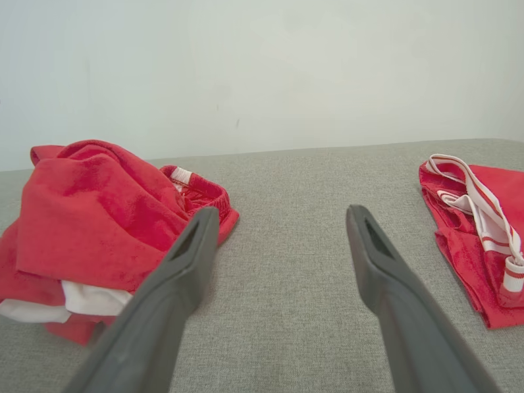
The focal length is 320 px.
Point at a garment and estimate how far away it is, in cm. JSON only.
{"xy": [89, 222], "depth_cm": 19.1}
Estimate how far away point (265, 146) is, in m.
0.661
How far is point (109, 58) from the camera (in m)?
0.590
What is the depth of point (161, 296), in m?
0.074
